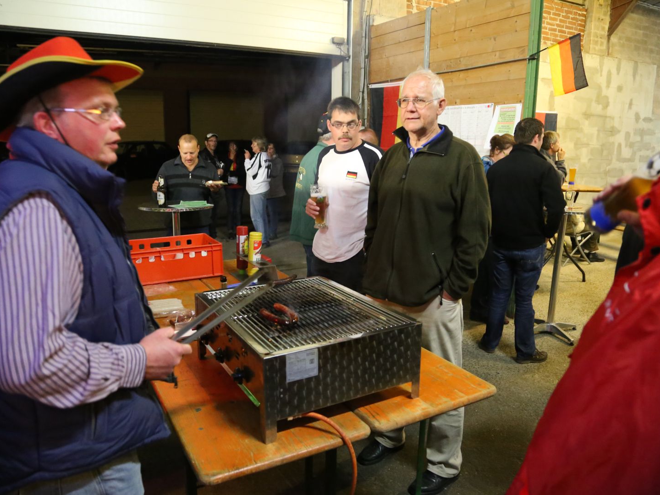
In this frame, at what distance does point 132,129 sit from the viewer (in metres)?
16.0

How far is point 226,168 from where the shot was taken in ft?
37.3

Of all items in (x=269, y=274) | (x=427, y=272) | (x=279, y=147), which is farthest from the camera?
(x=279, y=147)

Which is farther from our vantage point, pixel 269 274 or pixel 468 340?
pixel 468 340

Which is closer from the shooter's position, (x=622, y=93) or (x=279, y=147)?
(x=622, y=93)

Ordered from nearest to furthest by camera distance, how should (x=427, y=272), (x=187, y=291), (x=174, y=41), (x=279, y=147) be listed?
(x=427, y=272)
(x=187, y=291)
(x=174, y=41)
(x=279, y=147)

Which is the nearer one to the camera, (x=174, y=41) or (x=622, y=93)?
(x=174, y=41)

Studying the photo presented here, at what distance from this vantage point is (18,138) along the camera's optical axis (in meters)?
1.16

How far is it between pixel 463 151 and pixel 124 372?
1885 millimetres

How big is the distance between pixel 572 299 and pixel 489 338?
205 cm

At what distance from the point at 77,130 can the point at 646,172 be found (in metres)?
1.25

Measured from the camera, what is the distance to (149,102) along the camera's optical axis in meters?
16.1

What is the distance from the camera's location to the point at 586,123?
9.78 m

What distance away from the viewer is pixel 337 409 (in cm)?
164

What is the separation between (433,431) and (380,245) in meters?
0.99

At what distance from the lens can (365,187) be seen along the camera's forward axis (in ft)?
10.9

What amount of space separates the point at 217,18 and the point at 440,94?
15.1ft

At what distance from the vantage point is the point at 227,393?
68.2 inches

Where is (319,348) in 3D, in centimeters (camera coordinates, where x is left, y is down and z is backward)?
(3, 30, -145)

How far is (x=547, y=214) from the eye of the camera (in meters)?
4.03

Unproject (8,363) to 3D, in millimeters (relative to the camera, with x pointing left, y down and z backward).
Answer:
(680, 246, -1026)

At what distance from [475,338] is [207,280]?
9.13ft

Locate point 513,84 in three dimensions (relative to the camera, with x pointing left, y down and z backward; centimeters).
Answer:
(-172, -153, -460)
